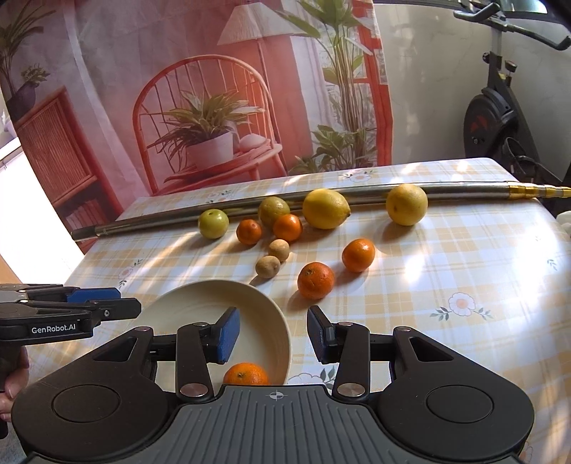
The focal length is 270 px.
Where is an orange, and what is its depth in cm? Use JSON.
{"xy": [316, 279], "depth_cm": 26.1}
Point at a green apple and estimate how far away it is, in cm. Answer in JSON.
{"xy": [213, 221], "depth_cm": 38.6}
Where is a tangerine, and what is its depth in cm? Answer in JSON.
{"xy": [242, 372], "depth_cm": 19.3}
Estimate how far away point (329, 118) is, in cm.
81.1
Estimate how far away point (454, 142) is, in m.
1.141
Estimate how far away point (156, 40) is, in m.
0.482
